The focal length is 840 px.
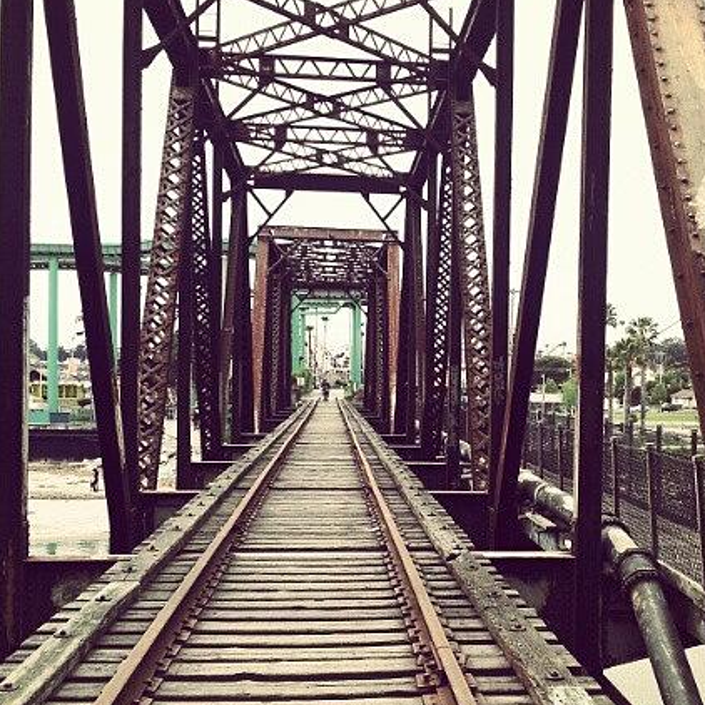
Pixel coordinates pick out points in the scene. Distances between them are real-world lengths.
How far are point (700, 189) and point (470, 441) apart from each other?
21.8ft

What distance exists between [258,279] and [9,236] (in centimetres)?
2319

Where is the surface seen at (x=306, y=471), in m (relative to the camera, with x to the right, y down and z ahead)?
(-0.77, 2.01, 13.94)

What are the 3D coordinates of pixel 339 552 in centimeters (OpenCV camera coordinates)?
(-11, 182, 754)

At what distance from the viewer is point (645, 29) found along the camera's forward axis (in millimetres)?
4147

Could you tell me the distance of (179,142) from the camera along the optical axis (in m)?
11.5

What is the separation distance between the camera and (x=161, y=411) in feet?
29.6

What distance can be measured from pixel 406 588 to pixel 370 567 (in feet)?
3.52

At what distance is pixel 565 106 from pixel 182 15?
7.35m

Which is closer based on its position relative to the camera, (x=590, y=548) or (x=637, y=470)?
(x=590, y=548)

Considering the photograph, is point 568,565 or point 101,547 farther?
point 101,547

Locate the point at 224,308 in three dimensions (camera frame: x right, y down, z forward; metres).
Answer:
(-2.70, -0.93, 17.61)

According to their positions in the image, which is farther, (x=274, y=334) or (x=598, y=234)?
(x=274, y=334)

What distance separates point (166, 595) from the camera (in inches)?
217

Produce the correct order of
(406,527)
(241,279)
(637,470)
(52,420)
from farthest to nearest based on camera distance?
(52,420) > (241,279) > (637,470) > (406,527)

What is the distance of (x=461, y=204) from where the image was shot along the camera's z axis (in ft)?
37.9

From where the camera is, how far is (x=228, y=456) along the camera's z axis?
16081mm

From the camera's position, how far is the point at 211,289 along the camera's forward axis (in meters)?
14.2

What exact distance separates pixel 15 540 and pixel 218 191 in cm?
1295

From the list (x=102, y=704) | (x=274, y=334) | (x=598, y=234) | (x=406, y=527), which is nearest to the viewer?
(x=102, y=704)

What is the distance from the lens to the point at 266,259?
2921 centimetres

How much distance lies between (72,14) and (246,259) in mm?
15251

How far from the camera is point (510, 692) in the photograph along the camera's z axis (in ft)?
12.9
